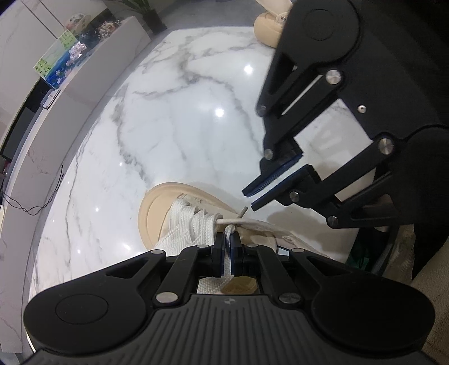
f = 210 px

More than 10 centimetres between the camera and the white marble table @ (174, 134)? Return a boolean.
True

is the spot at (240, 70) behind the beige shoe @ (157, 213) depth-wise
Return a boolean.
True

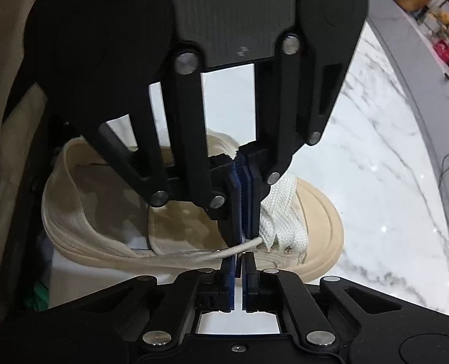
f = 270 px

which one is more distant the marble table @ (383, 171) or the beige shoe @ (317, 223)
the marble table

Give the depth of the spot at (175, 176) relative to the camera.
10.6 centimetres.

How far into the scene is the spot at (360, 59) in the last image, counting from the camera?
50.5 centimetres.

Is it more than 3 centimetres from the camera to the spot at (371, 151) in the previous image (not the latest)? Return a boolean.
True

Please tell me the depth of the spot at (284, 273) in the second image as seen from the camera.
I'd say 10.5 centimetres.

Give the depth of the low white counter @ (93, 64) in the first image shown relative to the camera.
It's roughly 103.0 centimetres from the lens.

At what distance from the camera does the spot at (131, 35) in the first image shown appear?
About 115.7 centimetres from the camera.

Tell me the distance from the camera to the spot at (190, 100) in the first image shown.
I'd say 34.8 centimetres.

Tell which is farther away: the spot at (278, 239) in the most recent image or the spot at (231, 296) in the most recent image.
It's the spot at (278, 239) in the most recent image.

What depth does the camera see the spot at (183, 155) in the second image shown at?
Around 9.7 centimetres.

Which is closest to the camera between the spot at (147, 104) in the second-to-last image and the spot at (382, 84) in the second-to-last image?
The spot at (382, 84) in the second-to-last image is the nearer one.

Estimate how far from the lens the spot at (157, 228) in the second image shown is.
18.5 centimetres or so.

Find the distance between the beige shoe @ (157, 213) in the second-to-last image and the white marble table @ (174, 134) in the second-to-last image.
About 16.1 centimetres, straight-line.

